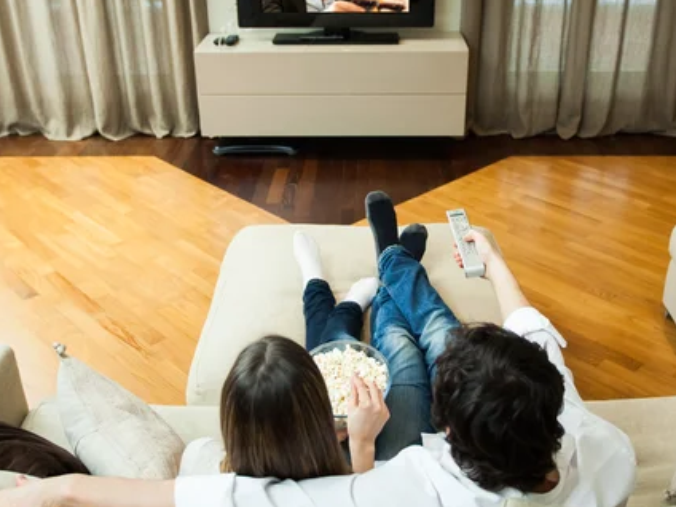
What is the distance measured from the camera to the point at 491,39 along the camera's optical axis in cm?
428

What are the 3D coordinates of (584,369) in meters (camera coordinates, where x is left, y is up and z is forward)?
(-0.80, -0.38, 2.61)

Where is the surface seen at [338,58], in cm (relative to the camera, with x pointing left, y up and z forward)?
(0, 101, 409)

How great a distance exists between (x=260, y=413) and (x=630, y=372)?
5.87 feet

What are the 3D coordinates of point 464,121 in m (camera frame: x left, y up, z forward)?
(-0.69, 0.71, 4.32)

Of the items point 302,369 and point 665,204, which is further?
point 665,204

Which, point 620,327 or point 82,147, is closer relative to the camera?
point 620,327

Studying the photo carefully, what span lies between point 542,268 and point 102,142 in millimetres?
2635

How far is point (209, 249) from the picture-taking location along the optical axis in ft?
11.0

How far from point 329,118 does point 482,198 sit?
97 centimetres

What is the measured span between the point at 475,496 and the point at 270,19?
3.46m

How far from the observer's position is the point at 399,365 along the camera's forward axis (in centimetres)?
190

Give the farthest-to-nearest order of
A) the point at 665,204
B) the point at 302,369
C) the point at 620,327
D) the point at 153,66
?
1. the point at 153,66
2. the point at 665,204
3. the point at 620,327
4. the point at 302,369

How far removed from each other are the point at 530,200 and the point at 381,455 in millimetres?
2338

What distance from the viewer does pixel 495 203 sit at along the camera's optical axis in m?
3.74

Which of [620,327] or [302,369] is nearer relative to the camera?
[302,369]

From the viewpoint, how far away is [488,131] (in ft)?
14.9

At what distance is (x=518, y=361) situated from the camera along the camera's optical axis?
119 cm

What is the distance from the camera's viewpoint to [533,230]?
11.4 feet

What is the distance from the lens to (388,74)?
4118mm

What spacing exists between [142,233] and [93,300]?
54 cm

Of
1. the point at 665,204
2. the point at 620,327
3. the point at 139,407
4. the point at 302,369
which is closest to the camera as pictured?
the point at 302,369

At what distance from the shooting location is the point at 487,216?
3615 mm
